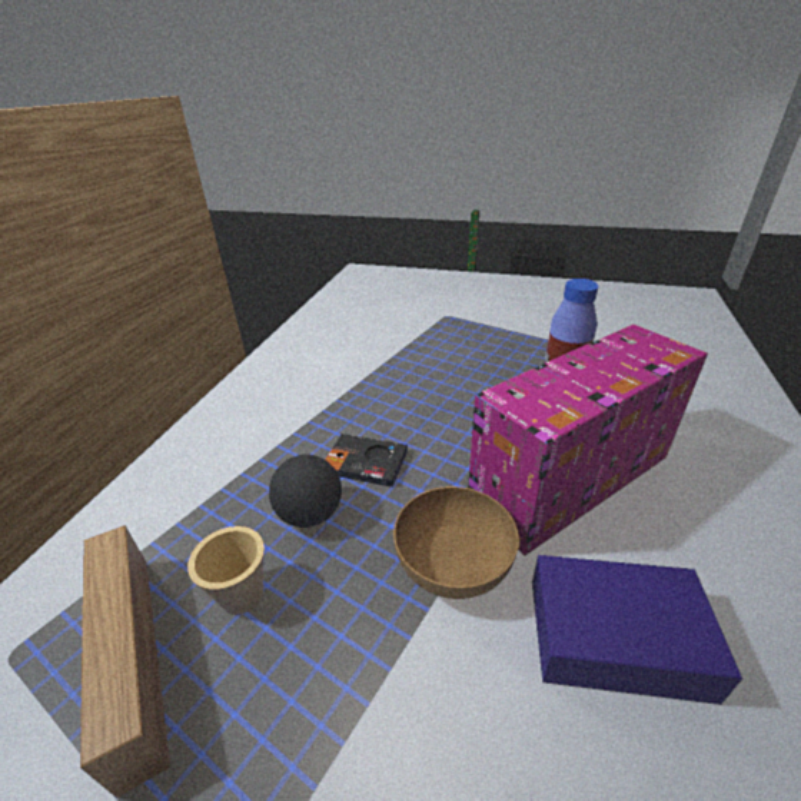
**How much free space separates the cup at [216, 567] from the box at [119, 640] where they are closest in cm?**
3

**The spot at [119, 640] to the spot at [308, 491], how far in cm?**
14

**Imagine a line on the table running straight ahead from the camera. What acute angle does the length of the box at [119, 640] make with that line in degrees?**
28

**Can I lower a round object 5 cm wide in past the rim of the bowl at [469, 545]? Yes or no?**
Yes.

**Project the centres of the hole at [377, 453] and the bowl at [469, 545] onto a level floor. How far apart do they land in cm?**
13

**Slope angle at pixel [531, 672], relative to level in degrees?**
0

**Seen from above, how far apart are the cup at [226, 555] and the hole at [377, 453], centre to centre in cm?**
16

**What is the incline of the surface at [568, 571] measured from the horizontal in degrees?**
0

